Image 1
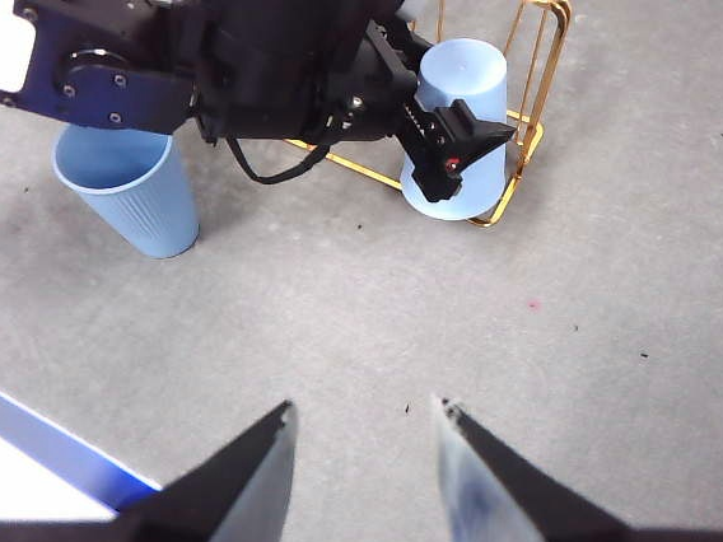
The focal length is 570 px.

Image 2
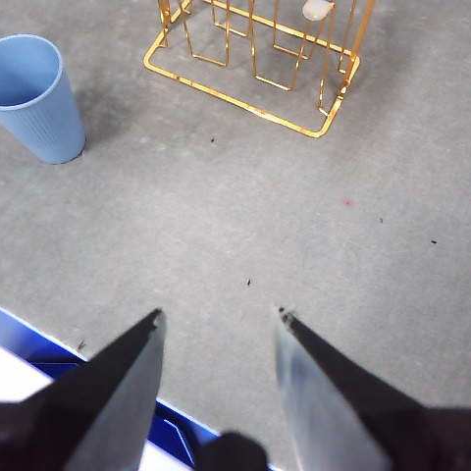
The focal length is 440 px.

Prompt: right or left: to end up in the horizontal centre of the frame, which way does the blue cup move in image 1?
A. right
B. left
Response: A

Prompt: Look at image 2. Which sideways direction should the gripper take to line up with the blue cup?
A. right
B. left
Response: B

